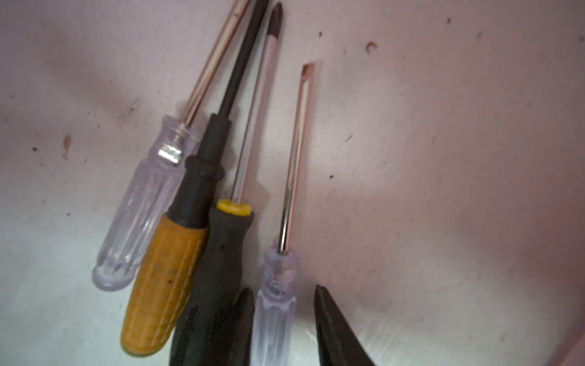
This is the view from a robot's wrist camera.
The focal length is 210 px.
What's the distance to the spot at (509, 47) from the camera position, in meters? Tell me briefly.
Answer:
The estimated depth of the spot at (509, 47) from the camera is 0.077 meters.
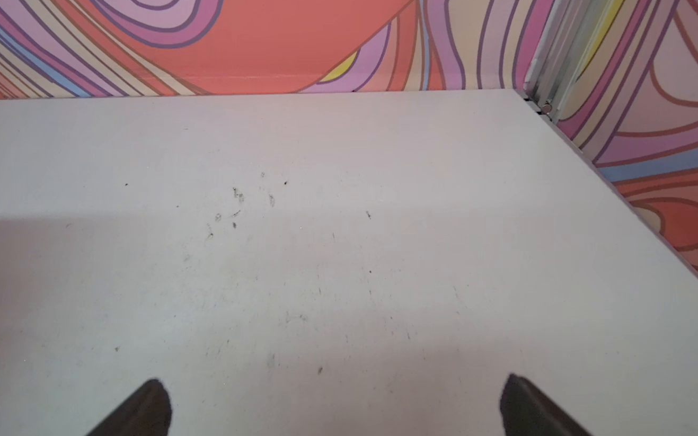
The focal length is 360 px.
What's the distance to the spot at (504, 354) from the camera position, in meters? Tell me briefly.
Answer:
The estimated depth of the spot at (504, 354) from the camera is 0.201 meters.
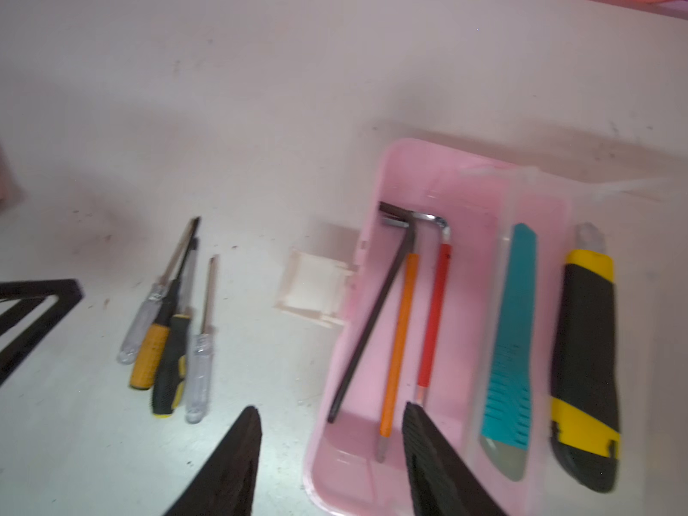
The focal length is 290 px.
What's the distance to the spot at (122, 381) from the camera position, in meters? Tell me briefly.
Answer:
The estimated depth of the spot at (122, 381) from the camera is 0.270 meters.
